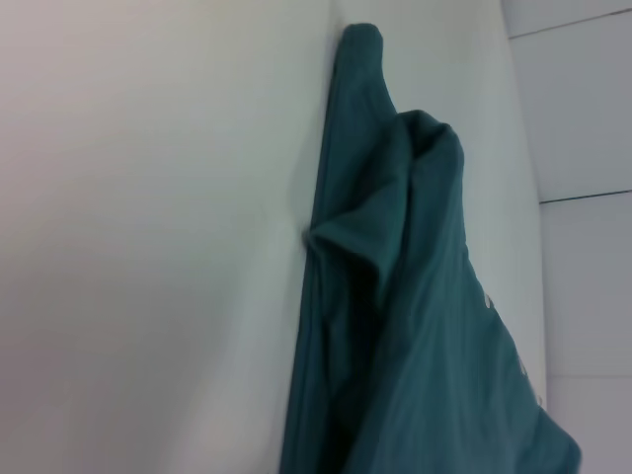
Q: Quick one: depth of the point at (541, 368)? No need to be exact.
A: 0.91 m
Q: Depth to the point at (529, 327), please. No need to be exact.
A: 0.82 m
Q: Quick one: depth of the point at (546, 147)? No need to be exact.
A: 1.10 m
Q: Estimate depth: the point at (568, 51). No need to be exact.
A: 0.95 m
